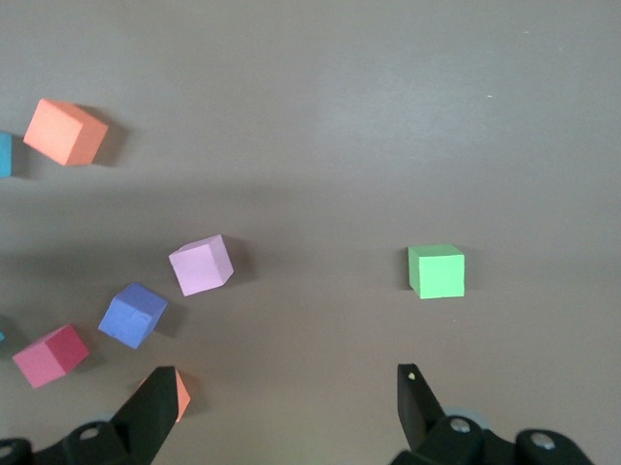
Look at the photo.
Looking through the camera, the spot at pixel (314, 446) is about 63.3 cm away.
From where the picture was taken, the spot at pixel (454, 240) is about 54.2 cm away.
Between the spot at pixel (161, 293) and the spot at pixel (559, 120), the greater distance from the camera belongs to the spot at pixel (161, 293).
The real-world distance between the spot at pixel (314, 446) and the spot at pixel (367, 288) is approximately 29.7 cm.
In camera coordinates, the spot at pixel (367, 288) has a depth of 56.5 cm.
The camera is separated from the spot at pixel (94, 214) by 55.9 cm.
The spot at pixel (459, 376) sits 59.1 cm from the camera.
